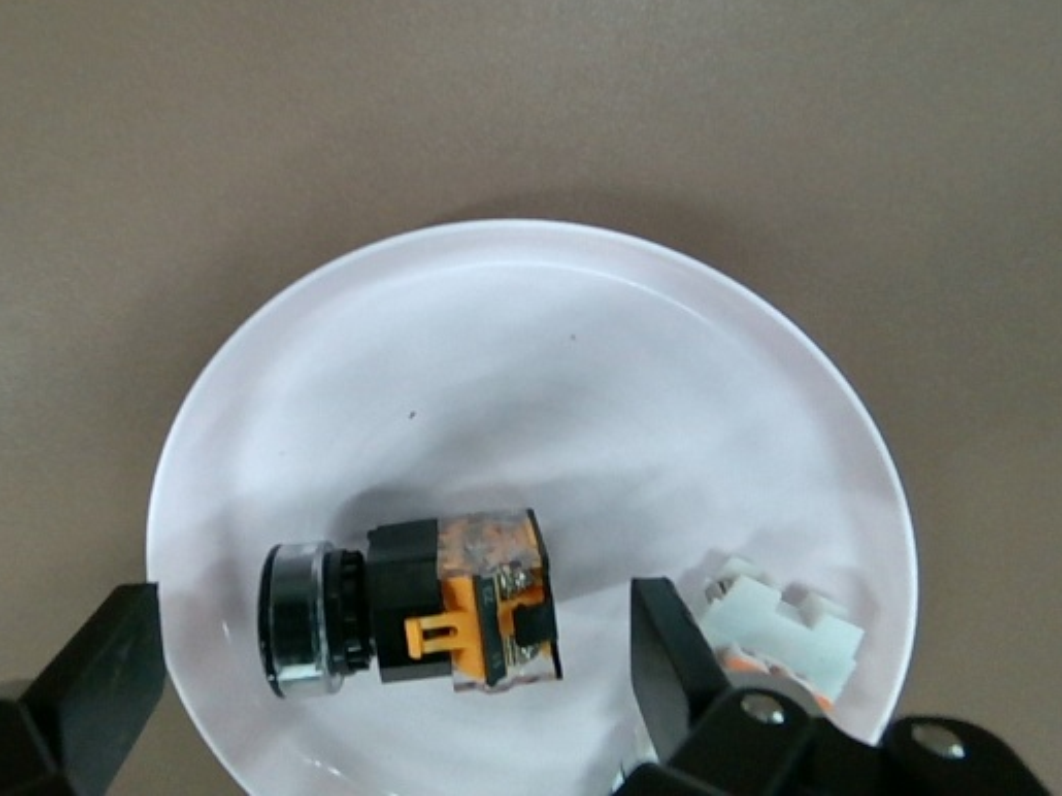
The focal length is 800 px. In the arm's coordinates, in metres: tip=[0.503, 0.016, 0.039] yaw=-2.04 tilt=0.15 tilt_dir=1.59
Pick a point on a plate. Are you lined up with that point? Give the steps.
Plate: pixel (578, 374)
Where the gripper would land: (412, 544)
Error right in the image ~ 0.038 m
Error up in the image ~ 0.035 m
Image right, in the arm's axes = (cos(yaw), sin(yaw)) = (cos(-2.04), sin(-2.04)) = (-0.452, -0.892)
Image up, in the arm's axes = (-sin(yaw), cos(yaw)) = (0.892, -0.452)
Move = error right * image right + error up * image up = 0.038 * (-0.452, -0.892) + 0.035 * (0.892, -0.452) = (0.014, -0.050) m
New position = tip + move = (0.503, 0.016) + (0.014, -0.050) = (0.517, -0.034) m
Distance to move = sqrt(0.014**2 + (-0.050)**2) = 0.052 m
Lined up (within 0.02 m)? 0.052 >= 0.02, so no
